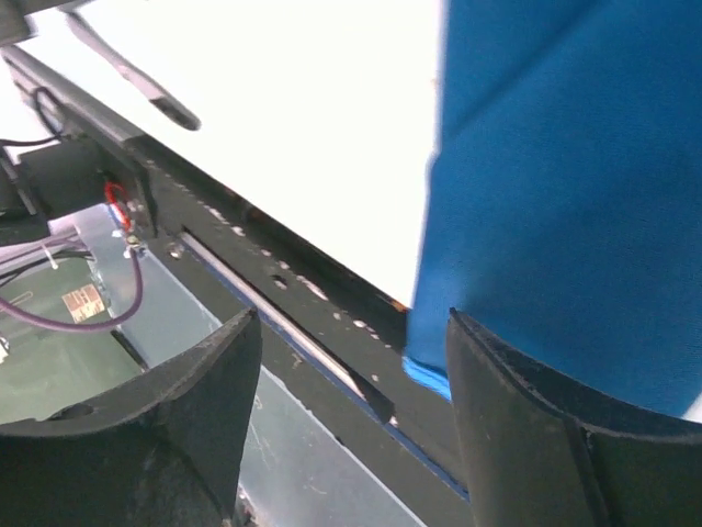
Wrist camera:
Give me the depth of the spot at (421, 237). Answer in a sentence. Its depth is about 6.1 inches.
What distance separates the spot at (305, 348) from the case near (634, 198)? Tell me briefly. Roughly 9.0 inches.
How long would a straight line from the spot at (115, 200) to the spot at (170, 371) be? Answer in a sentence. They're about 16.4 inches apart.
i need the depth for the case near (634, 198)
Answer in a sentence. The camera is 4.3 inches from the case near (634, 198).
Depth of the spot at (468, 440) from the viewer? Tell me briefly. Somewhere near 4.4 inches.
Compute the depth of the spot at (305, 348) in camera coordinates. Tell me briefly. 12.0 inches or so.
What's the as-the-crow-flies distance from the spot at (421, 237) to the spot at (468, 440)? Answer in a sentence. They're about 2.6 inches apart.
